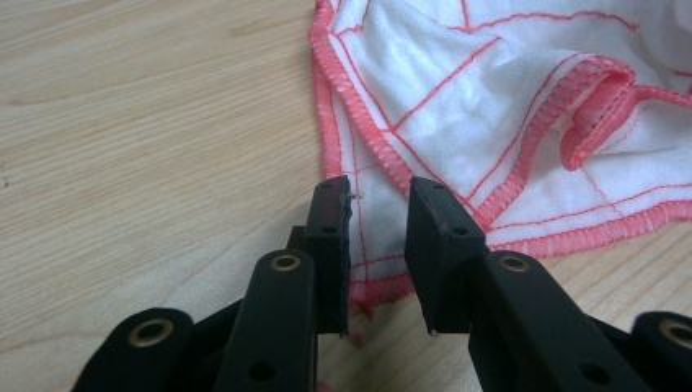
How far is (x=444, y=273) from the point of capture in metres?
0.071

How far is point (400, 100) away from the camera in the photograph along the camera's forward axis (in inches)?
4.88

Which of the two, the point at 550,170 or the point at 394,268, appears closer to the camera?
the point at 394,268

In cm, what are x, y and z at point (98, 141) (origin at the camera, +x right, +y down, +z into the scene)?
(-9.2, -2.1, 13.1)

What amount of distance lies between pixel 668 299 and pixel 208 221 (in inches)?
5.61

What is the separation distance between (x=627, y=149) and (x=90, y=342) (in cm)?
18.4

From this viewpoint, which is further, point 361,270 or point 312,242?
point 361,270

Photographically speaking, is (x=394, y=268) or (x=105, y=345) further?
(x=394, y=268)

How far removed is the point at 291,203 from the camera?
0.119 m

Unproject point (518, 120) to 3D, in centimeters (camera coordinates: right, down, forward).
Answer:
(6.2, -2.8, 12.8)

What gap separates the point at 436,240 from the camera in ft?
0.242

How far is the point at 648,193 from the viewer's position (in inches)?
4.77

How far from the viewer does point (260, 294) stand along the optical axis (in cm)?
6.1

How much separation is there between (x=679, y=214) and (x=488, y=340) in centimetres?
10.3

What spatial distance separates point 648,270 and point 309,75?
0.450 feet

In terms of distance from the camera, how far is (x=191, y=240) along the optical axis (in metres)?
0.112

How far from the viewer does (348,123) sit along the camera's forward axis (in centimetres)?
13.4

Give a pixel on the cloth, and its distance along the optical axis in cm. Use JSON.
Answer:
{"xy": [506, 106], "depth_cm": 13.2}
